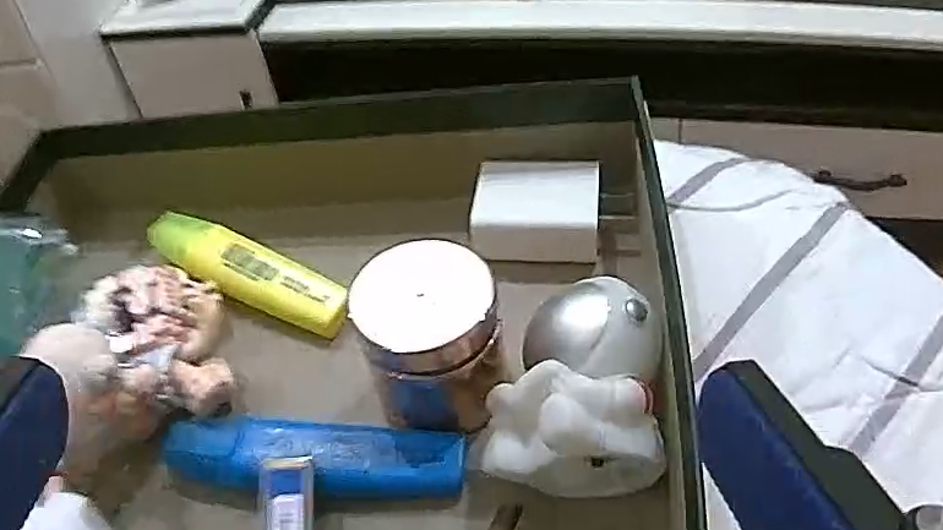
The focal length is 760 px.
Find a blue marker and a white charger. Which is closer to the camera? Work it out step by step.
Blue marker: at (314, 454), depth ≈ 22.7 cm
White charger: at (537, 208), depth ≈ 28.0 cm
Depths: 22.7 < 28.0
Closer: blue marker
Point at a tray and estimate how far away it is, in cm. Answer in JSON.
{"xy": [687, 491], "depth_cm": 16.4}
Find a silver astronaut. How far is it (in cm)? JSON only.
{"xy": [583, 393], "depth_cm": 18.6}
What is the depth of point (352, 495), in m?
0.221
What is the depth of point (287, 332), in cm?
28.7
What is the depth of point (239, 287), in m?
0.293
